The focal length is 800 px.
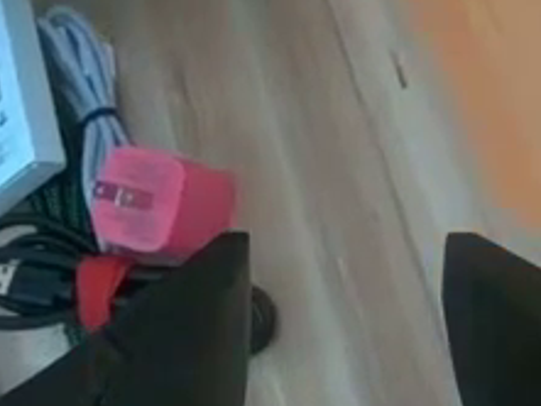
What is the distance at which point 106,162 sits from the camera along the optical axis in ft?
0.92

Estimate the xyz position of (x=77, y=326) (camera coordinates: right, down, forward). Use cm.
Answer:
(-7.1, 4.5, 30.2)

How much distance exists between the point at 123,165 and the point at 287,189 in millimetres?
60

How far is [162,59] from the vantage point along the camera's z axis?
0.33 m

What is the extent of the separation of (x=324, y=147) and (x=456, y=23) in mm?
64

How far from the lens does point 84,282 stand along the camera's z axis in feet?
0.95

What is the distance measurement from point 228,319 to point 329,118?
210 mm

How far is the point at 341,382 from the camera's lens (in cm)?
27.7

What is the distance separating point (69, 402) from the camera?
6.3 cm

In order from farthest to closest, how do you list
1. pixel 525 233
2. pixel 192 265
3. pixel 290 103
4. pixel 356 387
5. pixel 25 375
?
1. pixel 25 375
2. pixel 290 103
3. pixel 356 387
4. pixel 525 233
5. pixel 192 265

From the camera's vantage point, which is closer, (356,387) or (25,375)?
(356,387)

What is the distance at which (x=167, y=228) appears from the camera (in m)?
0.27

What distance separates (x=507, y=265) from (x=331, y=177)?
192 millimetres

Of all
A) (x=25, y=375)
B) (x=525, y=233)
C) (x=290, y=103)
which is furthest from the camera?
(x=25, y=375)

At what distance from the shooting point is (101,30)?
339mm

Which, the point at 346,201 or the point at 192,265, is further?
the point at 346,201

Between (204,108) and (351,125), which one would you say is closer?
(351,125)

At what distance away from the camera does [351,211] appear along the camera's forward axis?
0.923 ft

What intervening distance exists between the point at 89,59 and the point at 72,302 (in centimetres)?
9.6

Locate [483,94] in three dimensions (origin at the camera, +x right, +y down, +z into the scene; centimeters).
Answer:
(7.1, -3.6, 26.4)

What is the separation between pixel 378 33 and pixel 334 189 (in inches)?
2.30

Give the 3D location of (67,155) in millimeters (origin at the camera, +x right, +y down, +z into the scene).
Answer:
(-82, -20, 324)

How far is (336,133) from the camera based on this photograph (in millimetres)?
287
